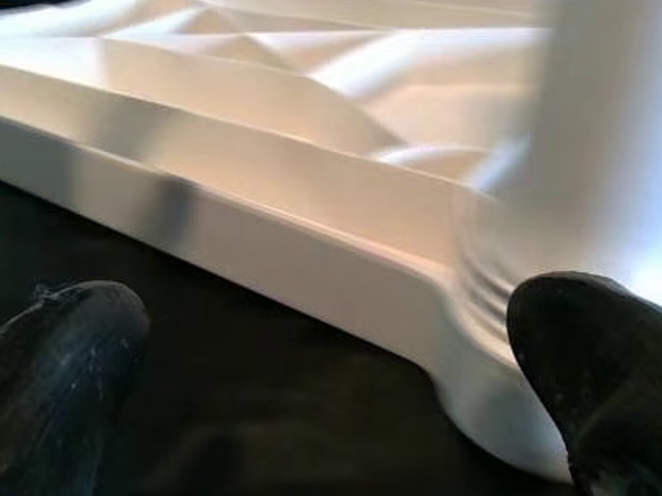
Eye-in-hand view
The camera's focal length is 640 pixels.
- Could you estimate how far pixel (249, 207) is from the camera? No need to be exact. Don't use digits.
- One hundred eighty-one millimetres
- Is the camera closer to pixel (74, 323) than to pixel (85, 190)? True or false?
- True
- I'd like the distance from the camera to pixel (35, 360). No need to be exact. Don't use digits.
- Sixty-seven millimetres
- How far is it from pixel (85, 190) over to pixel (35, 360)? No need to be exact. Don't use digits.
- One hundred eighty millimetres
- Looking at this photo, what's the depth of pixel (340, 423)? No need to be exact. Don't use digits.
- One hundred fifty-seven millimetres
